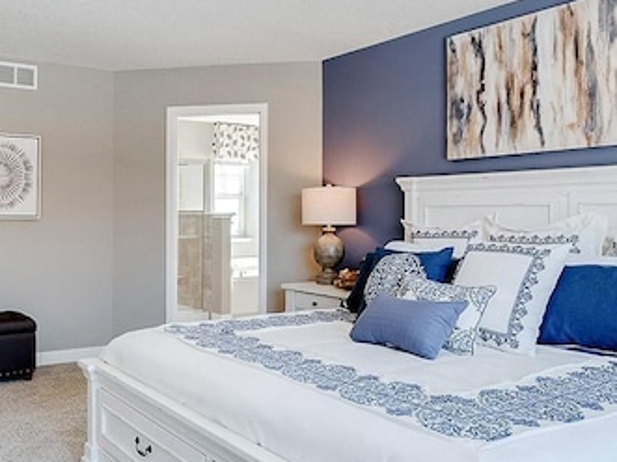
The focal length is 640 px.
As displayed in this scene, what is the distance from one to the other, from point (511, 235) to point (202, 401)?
1.85m

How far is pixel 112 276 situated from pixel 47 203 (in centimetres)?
83

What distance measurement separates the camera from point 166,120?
5094mm

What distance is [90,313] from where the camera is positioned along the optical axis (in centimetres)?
511

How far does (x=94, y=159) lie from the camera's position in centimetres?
511

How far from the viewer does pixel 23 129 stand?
15.5 feet

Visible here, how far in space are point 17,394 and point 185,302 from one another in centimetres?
291

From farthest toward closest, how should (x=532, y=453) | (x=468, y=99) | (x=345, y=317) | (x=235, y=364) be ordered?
(x=468, y=99), (x=345, y=317), (x=235, y=364), (x=532, y=453)

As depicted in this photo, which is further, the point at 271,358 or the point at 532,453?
the point at 271,358

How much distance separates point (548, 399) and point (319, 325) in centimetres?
127

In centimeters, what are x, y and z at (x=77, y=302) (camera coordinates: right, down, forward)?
(-191, 59, 504)

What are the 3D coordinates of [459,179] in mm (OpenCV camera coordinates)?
(868, -302, 3975)

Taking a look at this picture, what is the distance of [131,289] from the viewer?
5.17 metres

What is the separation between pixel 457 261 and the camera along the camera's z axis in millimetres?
3205

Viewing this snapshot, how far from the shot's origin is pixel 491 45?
3.89m

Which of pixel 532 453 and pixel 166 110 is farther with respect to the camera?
pixel 166 110

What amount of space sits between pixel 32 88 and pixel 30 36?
731 millimetres

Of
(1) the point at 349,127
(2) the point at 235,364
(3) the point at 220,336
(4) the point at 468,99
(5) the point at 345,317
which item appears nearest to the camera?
(2) the point at 235,364

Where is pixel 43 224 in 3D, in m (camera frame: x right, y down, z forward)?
(-2.12, -0.05, 4.85)

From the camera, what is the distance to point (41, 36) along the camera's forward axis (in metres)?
4.12

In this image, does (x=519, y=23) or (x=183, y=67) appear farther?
(x=183, y=67)

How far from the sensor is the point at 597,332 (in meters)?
2.59

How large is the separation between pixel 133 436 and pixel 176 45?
290 centimetres
